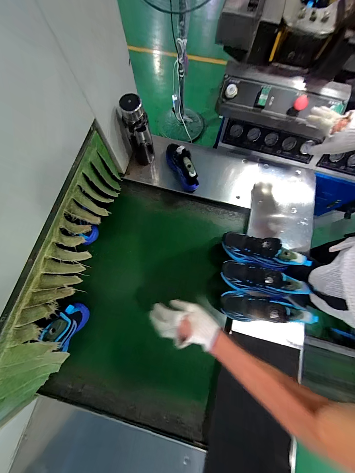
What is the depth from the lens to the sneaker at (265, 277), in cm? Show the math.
Edge pixels: (220, 273), (309, 289)
Real size parallel to the image plane ≈ 28.1 cm
Size in the image = √((309 - 220)² + (289 - 273)²) = 90 px
Focal length ≈ 170 px
Distance from the camera = focal length × real size / size in the image = 170 × 28.1 / 90 = 53.1 cm
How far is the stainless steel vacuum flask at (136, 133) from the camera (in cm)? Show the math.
Edge pixels: (125, 93), (150, 164)
Real size parallel to the image plane ≈ 27.0 cm
Size in the image = √((150 - 125)² + (164 - 93)²) = 75 px
Distance from the camera = focal length × real size / size in the image = 170 × 27.0 / 75 = 61.2 cm
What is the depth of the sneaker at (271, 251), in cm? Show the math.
Edge pixels: (221, 242), (311, 260)
Real size parallel to the image plane ≈ 29.8 cm
Size in the image = √((311 - 221)² + (260 - 242)²) = 92 px
Distance from the camera = focal length × real size / size in the image = 170 × 29.8 / 92 = 55.1 cm
